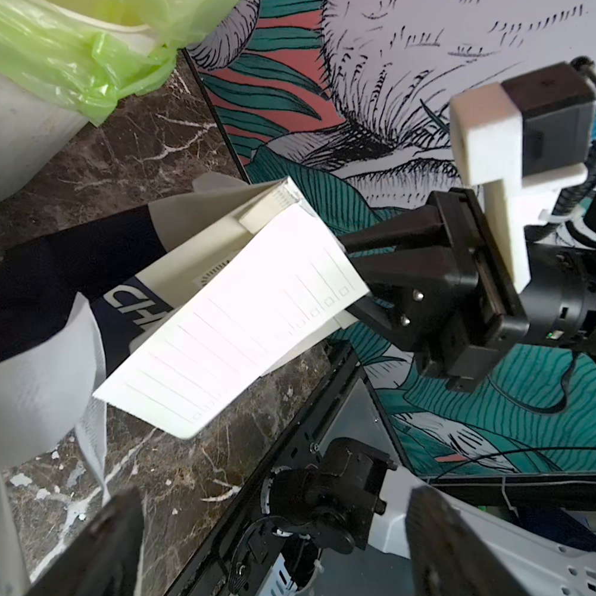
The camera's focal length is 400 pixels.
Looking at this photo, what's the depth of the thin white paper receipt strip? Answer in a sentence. Its depth is about 0.181 meters.
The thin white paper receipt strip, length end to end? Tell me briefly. Maybe 0.119 meters.
